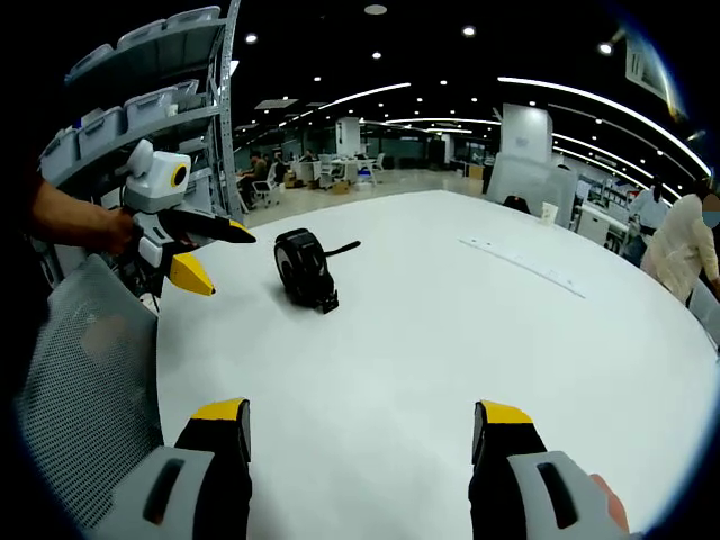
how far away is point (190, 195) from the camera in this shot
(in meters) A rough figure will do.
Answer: Approximately 0.88m.
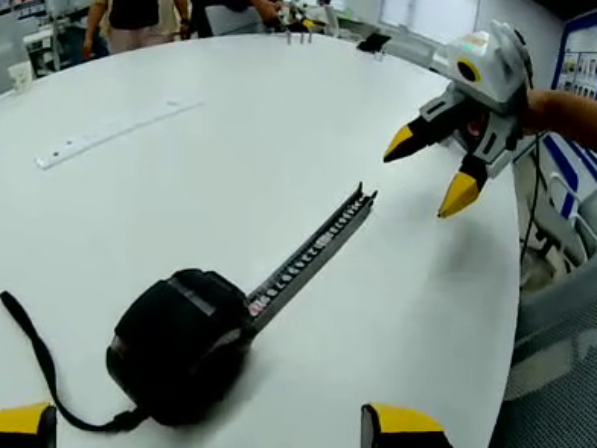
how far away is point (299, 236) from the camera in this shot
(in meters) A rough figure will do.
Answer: Approximately 0.32m.
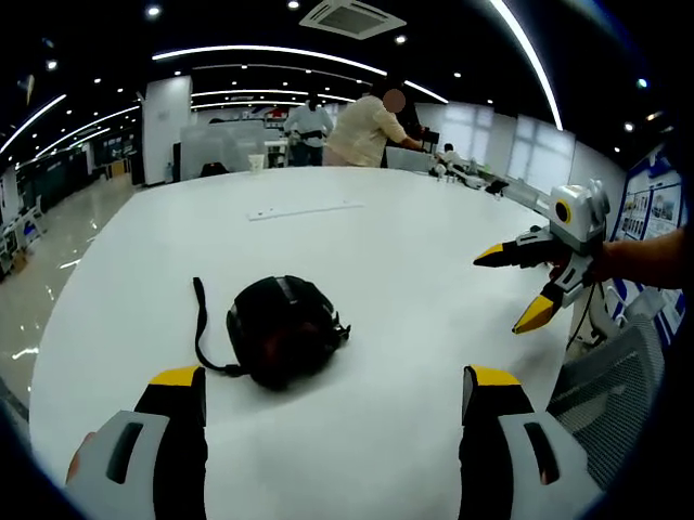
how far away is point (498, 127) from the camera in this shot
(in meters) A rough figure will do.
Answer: Approximately 4.03m.
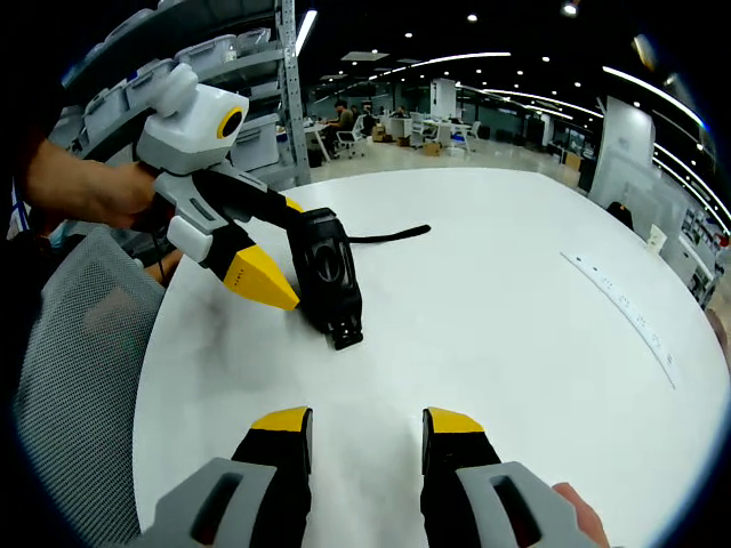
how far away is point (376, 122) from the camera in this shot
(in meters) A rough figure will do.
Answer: Approximately 4.47m.
